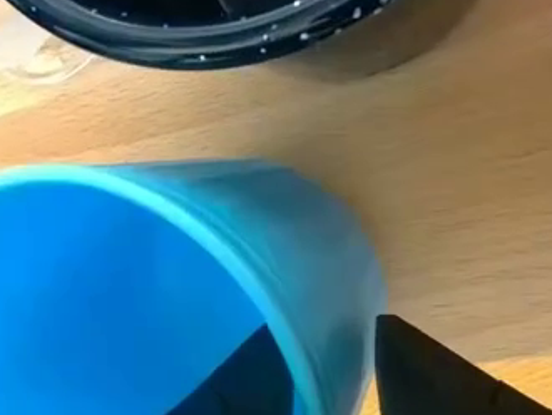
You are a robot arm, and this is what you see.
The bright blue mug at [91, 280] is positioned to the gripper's left.
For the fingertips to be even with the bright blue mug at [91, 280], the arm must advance 1.2 in.
